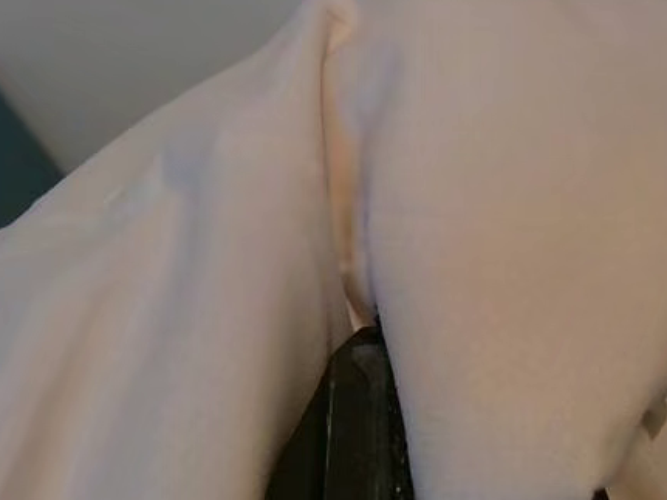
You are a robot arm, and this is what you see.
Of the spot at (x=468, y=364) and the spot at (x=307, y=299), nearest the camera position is the spot at (x=468, y=364).
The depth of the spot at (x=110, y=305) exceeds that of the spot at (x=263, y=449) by 0.9 in.
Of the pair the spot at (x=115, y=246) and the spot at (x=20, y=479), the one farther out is the spot at (x=115, y=246).
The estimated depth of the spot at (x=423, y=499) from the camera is 2.5 in.
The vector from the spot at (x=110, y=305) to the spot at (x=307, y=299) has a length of 1.1 in.
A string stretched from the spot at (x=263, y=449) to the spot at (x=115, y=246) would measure 2.1 in.
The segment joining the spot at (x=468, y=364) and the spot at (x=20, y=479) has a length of 2.2 in.
